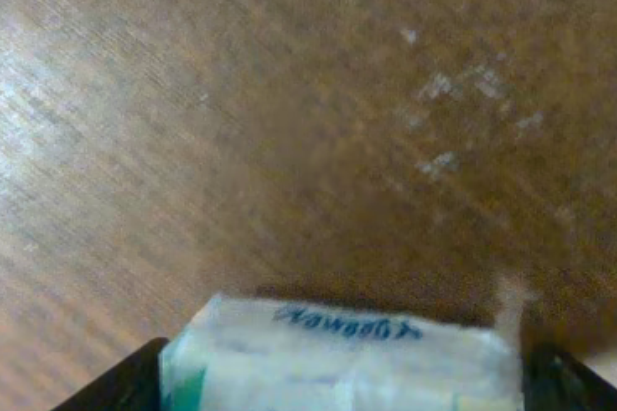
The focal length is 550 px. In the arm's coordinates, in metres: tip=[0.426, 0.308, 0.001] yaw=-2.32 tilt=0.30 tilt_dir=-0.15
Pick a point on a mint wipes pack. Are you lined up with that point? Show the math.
Mint wipes pack: pixel (312, 388)
Spot straight below the gripper: (349, 368)
Offset right in the picture ≈ -0.001 m
Offset up in the picture ≈ 0.009 m, ignoring height (the point only appears below the landing spot because of the viewpoint)
Picture right, in the arm's axes = (cos(yaw), sin(yaw)) = (cos(-2.32), sin(-2.32)) = (-0.681, -0.732)
Picture up, in the arm's axes = (-sin(yaw), cos(yaw)) = (0.732, -0.681)
Move = offset right × picture right + offset up × picture up = -0.001 × (-0.681, -0.732) + 0.009 × (0.732, -0.681) = (0.007, -0.005) m
Target = tip + move = (0.426, 0.308) + (0.007, -0.005) = (0.433, 0.303) m
Distance to move = √(0.007² + (-0.005)²) = 0.009 m
Lined up (within 0.02 m)? 0.009 < 0.02, so yes
